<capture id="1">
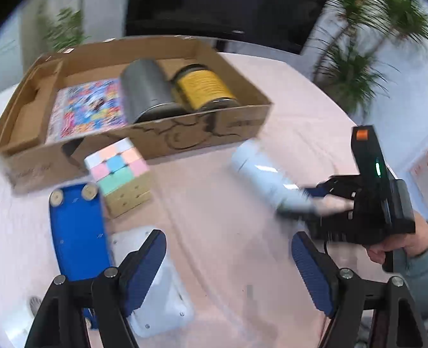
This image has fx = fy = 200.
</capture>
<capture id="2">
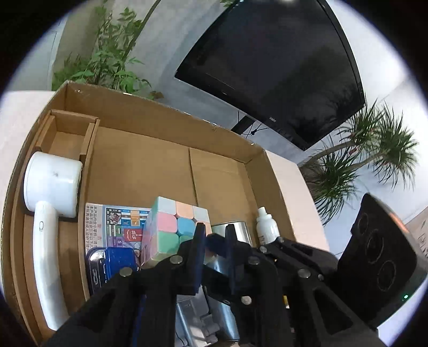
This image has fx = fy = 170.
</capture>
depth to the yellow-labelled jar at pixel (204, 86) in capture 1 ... 28 centimetres
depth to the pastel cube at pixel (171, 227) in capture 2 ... 13 centimetres
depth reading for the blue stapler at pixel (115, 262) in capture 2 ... 10 centimetres
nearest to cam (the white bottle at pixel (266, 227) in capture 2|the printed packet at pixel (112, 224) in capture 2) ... the printed packet
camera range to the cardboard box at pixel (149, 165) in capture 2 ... 26 centimetres
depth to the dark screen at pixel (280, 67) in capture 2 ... 53 centimetres
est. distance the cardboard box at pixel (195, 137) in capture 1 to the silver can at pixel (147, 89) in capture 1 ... 10 centimetres
